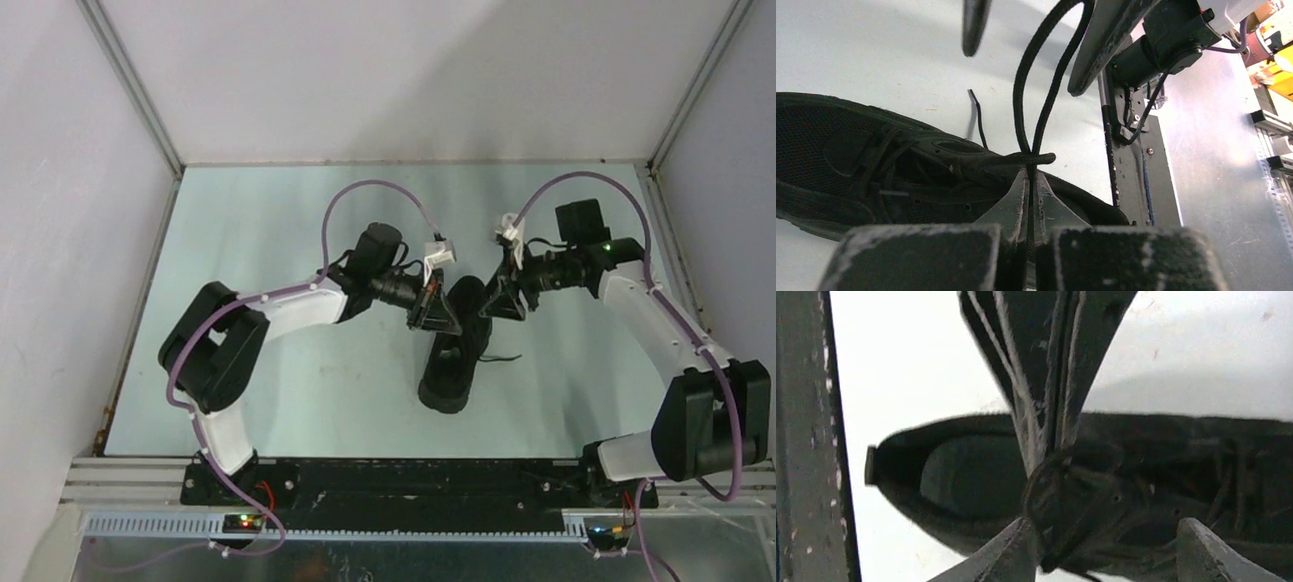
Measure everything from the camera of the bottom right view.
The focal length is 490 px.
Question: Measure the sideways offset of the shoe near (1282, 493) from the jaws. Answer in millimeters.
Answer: right: 85 millimeters

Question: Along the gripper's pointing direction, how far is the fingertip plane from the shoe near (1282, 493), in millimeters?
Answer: around 60 millimeters

